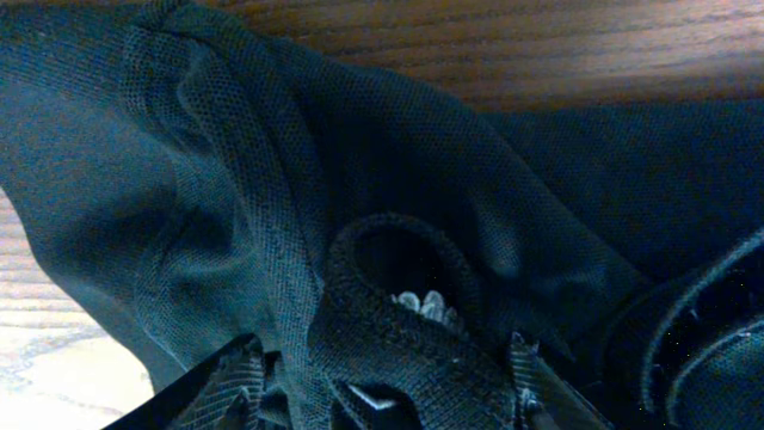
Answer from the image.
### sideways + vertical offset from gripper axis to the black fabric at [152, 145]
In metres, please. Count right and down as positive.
(-0.064, -0.043)

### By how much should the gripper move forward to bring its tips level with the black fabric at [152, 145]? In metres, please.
0.034

